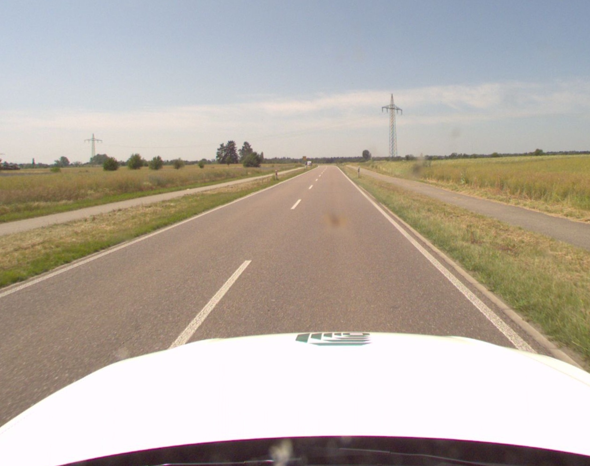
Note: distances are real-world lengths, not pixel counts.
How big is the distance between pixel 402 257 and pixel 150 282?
3722mm

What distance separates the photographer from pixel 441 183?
3339 cm

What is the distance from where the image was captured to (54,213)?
1904 centimetres

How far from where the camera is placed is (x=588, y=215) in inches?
523

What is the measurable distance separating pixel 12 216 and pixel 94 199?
7.56 metres

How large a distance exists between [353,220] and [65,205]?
14.3 m

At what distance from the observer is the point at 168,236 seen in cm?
1008

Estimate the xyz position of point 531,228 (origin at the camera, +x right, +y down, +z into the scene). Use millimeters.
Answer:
(6215, -124, 11599)

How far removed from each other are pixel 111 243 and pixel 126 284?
366cm

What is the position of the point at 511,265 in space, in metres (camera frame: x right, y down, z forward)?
(2.98, 0.43, 6.18)

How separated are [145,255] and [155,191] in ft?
72.9

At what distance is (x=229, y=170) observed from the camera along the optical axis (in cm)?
5656

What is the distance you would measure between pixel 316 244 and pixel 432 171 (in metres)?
34.0

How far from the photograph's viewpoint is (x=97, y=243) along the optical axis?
30.1ft

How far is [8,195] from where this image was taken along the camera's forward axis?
20.6 metres

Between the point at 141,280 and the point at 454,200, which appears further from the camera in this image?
the point at 454,200

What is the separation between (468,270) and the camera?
6.38 metres

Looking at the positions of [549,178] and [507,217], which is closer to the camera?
[507,217]

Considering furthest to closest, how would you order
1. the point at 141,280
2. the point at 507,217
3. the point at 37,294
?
the point at 507,217, the point at 141,280, the point at 37,294

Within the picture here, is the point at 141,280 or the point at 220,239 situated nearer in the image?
the point at 141,280

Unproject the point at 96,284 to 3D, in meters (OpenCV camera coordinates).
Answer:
(-2.54, 0.62, 6.26)

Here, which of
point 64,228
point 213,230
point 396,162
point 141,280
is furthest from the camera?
point 396,162

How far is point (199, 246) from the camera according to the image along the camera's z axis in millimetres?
8853
